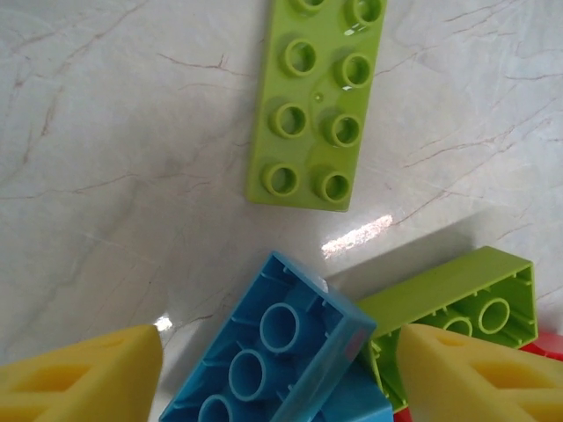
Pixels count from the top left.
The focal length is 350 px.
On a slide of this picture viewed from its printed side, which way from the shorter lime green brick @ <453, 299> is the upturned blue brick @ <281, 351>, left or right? left
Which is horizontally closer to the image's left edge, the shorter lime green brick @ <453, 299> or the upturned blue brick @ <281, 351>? the upturned blue brick
